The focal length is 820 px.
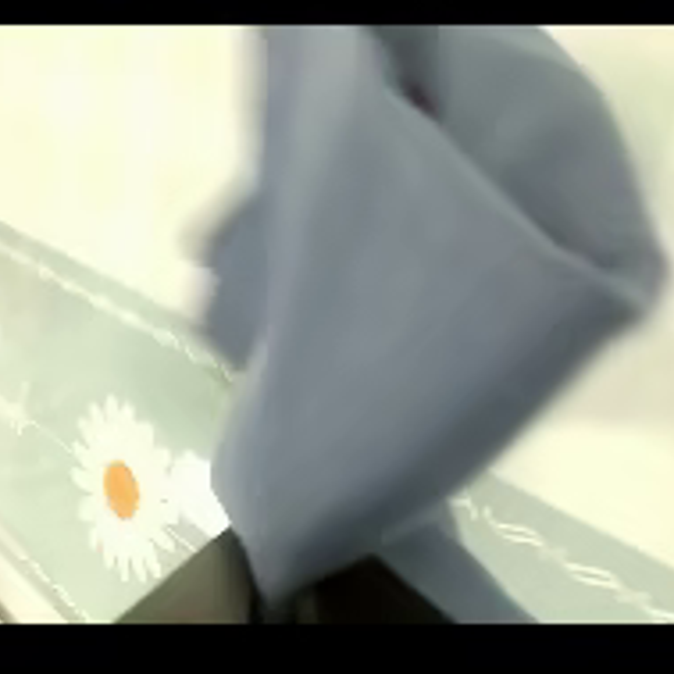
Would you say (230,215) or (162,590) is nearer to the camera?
(162,590)

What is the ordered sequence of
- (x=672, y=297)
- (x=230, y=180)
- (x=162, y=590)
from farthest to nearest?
(x=230, y=180) > (x=672, y=297) > (x=162, y=590)

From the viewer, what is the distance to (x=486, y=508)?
37.0 cm

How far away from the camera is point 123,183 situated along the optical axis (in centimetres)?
51.6

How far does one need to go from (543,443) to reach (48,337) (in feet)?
1.30

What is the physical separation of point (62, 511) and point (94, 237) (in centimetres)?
21.5

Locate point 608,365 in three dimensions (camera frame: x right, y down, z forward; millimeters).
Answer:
(105, 11, 327)

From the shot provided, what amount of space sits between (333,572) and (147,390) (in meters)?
0.39

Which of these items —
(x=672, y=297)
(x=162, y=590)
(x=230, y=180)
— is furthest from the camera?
(x=230, y=180)

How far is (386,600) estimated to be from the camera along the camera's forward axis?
0.452 ft

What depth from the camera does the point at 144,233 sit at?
50.9cm

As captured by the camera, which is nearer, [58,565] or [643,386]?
[643,386]

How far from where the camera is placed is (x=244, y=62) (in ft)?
1.40

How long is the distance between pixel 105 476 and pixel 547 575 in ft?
1.09

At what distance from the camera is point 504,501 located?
364 millimetres

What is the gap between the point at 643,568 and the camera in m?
0.33

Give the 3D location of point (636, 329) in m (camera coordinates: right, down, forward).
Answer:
(0.112, -0.002, 0.318)

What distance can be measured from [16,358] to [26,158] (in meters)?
0.16

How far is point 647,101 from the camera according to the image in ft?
1.01

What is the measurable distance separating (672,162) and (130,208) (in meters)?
0.33

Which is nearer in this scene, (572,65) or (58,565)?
(572,65)

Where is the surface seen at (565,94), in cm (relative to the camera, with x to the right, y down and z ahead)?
(8.7, -9.2, 32.5)

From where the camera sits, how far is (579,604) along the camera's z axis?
34.5 cm
